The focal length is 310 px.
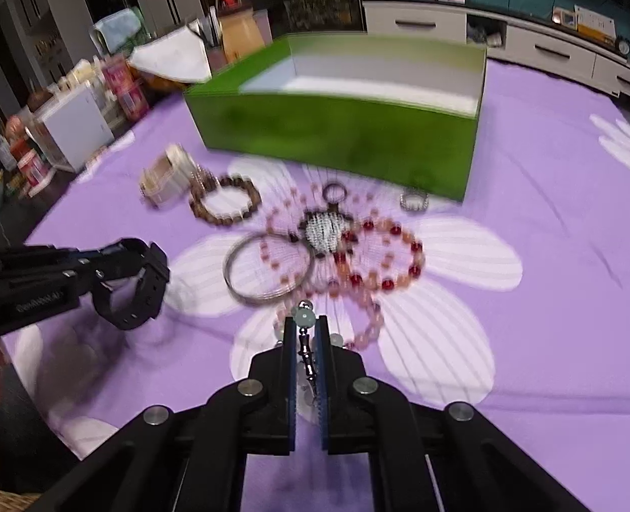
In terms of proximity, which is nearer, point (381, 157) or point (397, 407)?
point (397, 407)

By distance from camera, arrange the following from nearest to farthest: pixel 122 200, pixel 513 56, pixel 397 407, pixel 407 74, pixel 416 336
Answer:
pixel 397 407 → pixel 416 336 → pixel 122 200 → pixel 407 74 → pixel 513 56

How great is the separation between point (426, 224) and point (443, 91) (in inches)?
9.17

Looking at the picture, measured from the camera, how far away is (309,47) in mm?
364

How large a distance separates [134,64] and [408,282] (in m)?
0.502

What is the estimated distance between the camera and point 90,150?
0.404 m

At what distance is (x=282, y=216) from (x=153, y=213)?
0.136 meters

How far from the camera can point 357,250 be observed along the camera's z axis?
20.6cm

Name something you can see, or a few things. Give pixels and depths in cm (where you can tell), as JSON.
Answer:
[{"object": "sparkling oval pendant", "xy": [323, 230], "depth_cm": 22.2}, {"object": "small ring", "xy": [414, 200]}, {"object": "plain metal bangle", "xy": [269, 270]}, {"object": "pale green bead bracelet", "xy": [304, 320]}]

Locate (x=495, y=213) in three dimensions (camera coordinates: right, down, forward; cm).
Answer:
(13.8, -3.1, 20.6)

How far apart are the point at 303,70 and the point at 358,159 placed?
0.861 ft

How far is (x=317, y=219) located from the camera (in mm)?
230

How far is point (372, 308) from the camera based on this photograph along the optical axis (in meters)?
0.179

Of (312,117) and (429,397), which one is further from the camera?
(312,117)

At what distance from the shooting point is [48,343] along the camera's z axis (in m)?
0.194

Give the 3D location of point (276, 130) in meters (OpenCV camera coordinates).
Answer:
(-0.033, -0.109, 0.253)

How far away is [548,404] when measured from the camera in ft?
0.395

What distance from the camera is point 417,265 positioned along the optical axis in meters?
0.188
